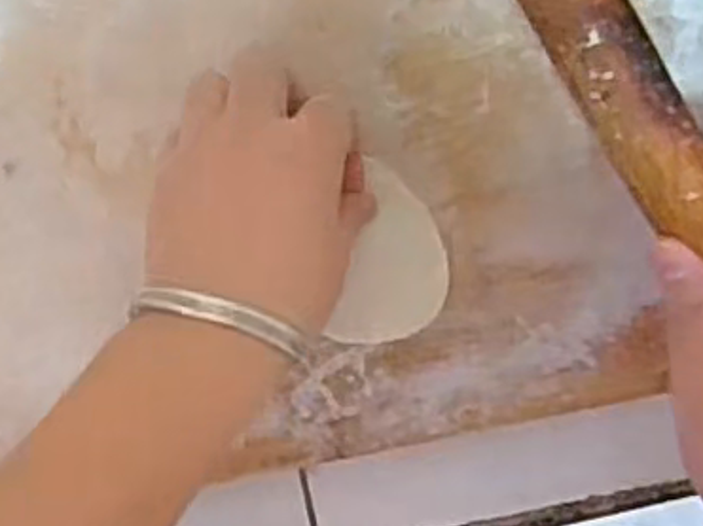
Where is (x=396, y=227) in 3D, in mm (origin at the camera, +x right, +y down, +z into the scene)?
(18, -14, 429)

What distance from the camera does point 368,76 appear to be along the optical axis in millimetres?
420

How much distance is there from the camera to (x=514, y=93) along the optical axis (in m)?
0.42

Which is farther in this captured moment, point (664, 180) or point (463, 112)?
point (463, 112)

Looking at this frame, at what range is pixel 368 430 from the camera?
44.0 centimetres

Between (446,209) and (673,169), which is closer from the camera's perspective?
(673,169)

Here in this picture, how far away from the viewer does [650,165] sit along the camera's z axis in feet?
1.14

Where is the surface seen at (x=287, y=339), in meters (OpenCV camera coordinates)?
(-0.020, 0.023, 0.331)

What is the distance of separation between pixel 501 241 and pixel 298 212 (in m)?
0.12

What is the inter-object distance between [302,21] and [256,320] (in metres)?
0.14

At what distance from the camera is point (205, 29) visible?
0.41 m

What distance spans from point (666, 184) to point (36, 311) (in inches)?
9.60

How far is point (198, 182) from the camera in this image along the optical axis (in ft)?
1.17

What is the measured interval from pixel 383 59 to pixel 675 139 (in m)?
0.12

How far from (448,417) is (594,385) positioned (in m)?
0.06

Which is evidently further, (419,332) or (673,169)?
(419,332)

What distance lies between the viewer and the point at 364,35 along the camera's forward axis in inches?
16.46

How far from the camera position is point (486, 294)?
0.43m

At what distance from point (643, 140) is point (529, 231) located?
0.10m

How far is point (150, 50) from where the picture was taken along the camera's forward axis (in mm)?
413

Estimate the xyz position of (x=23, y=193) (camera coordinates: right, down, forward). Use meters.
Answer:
(-0.131, -0.027, 0.419)
